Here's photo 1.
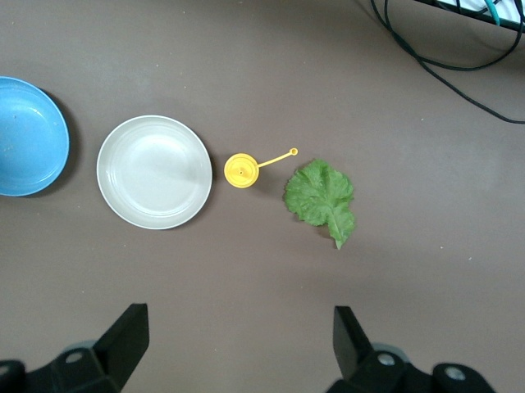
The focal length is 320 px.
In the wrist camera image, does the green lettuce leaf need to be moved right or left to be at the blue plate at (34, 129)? left
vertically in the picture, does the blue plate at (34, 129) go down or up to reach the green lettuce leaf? down
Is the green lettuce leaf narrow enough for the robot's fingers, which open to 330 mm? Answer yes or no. yes
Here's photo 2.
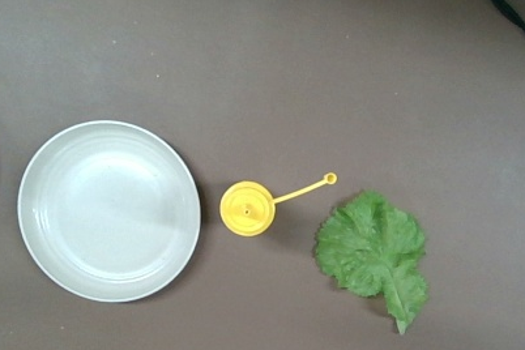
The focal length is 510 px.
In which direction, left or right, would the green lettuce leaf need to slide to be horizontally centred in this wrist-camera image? left
